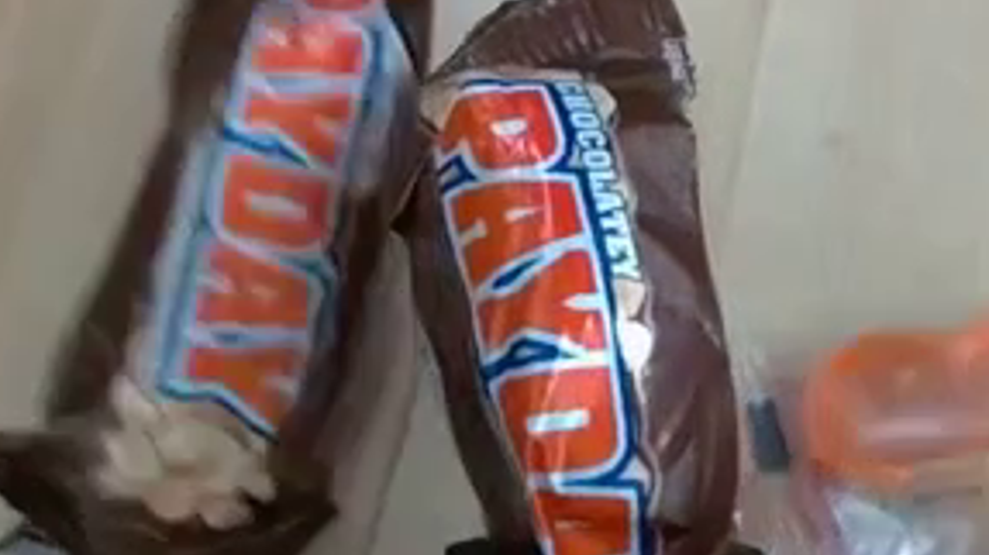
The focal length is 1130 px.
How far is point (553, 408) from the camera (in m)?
0.09
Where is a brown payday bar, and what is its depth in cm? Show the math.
Position in the image: (563, 263)
Edge pixels: (465, 464), (735, 428)
Size in the image = sqrt((735 - 465)**2 + (464 - 428)**2) = 272 px
Actual size ~ 2.4 cm
Distance from the camera = focal length * actual size / size in the image = 1130 * 2.4 / 272 = 10.0 cm
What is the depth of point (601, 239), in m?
0.10
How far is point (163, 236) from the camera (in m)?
0.12
